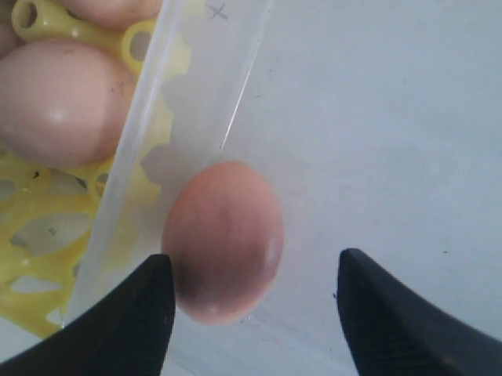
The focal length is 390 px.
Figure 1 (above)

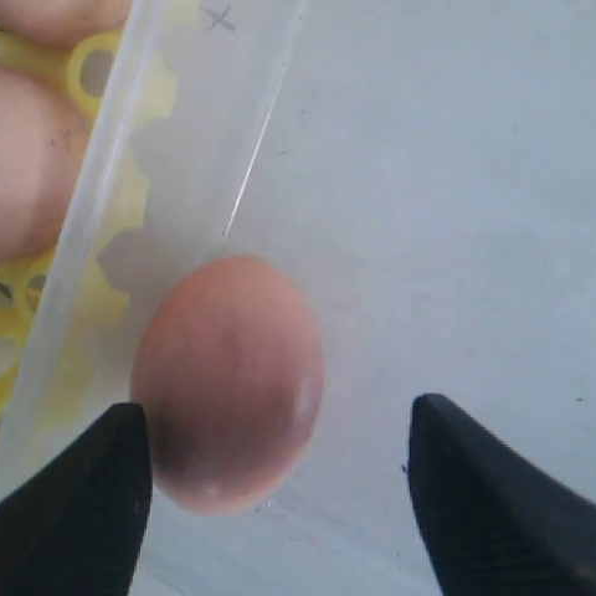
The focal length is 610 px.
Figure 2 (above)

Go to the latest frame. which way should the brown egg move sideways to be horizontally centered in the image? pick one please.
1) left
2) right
2
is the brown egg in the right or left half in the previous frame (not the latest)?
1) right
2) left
2
